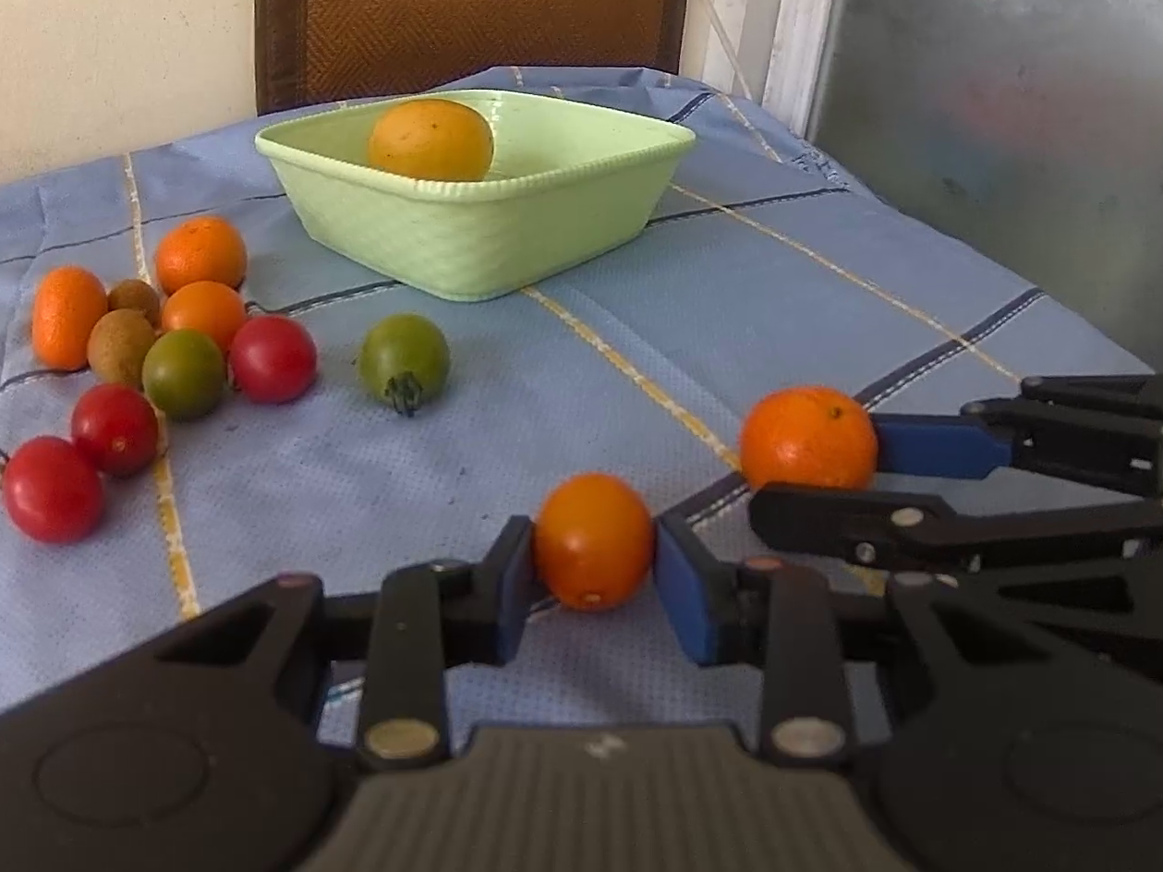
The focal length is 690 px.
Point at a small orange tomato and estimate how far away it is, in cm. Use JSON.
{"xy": [595, 527], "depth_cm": 14.2}
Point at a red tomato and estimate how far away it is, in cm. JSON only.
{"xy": [113, 428], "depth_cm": 15.8}
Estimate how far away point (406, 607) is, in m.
0.088
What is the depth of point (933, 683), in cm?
6.5
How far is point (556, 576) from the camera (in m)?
0.142
